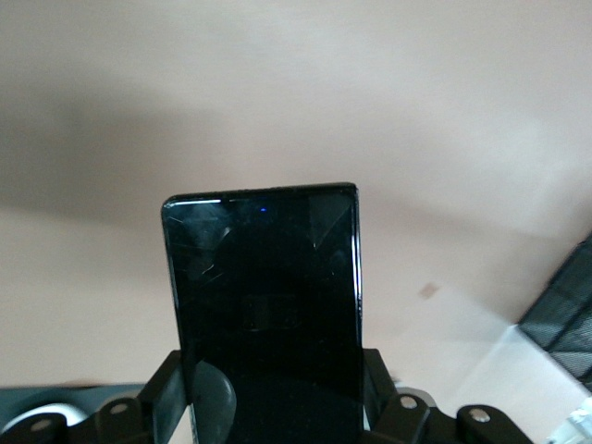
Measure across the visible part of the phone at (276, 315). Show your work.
Actual span ≈ 7.1 cm
Edges: (177, 320), (361, 312)
Span in pixels = sqrt((361 - 177)^2 + (320 - 312)^2) = 184 px
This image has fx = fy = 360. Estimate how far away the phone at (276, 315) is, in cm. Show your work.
Distance from the camera = focal length * actual span / span in pixels = 360 * 7.1 / 184 = 13.9 cm
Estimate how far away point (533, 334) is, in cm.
64.7
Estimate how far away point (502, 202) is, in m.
0.463
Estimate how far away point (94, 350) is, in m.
0.347
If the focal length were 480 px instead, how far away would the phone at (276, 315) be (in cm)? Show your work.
Distance from the camera = focal length * actual span / span in pixels = 480 * 7.1 / 184 = 18.5 cm
